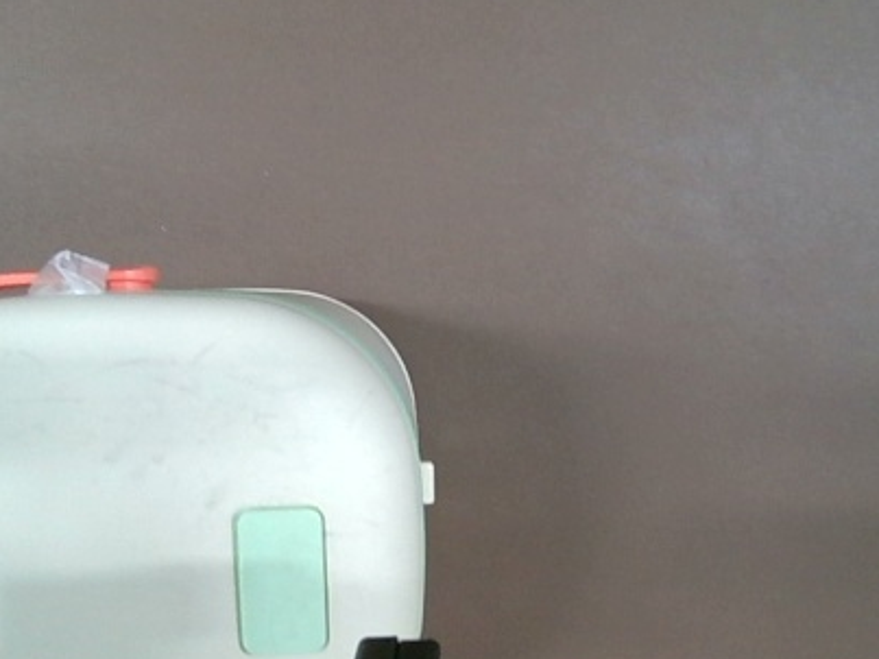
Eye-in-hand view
<question>What's the physical length of the pale green button @ (280, 581)?</question>
<answer>4 cm</answer>
